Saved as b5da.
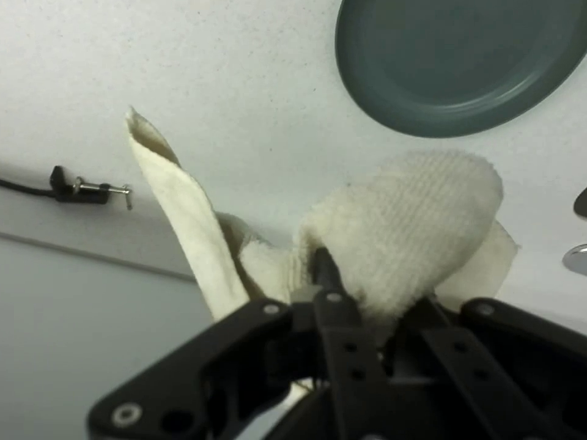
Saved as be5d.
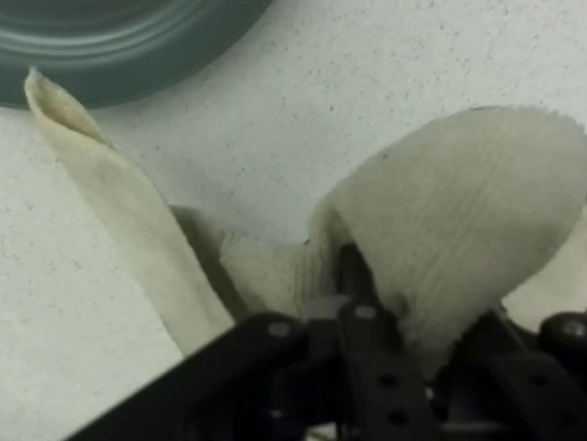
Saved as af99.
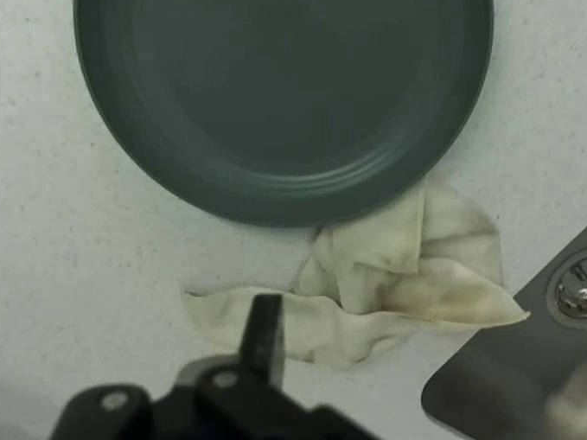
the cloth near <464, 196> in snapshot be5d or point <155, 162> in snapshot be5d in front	the cloth near <464, 196> in snapshot be5d
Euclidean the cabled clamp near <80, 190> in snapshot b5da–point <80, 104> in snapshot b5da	15.5 centimeters
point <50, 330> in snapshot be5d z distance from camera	44.7 centimeters
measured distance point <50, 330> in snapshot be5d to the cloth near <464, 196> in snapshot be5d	38.1 centimeters
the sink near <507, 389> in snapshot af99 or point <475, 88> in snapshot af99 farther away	the sink near <507, 389> in snapshot af99
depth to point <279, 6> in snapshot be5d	33.2 centimeters
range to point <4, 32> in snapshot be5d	30.3 centimeters
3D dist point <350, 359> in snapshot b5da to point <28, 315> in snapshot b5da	63.3 centimeters
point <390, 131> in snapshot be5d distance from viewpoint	39.6 centimeters
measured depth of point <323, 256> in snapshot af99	47.4 centimeters
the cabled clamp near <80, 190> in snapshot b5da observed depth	69.1 centimeters
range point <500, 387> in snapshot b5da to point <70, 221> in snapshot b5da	72.5 centimeters
